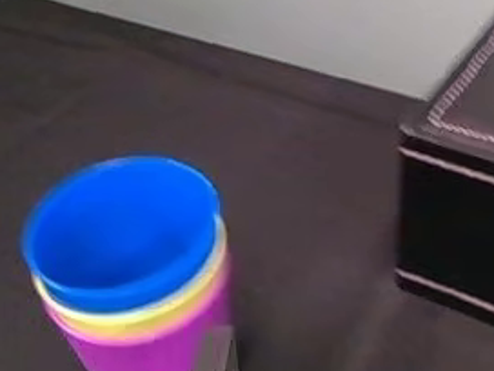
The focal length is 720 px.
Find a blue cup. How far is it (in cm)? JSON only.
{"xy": [124, 230], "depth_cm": 26.6}
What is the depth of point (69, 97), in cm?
48.7
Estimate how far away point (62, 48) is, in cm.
53.9
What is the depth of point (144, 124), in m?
0.46
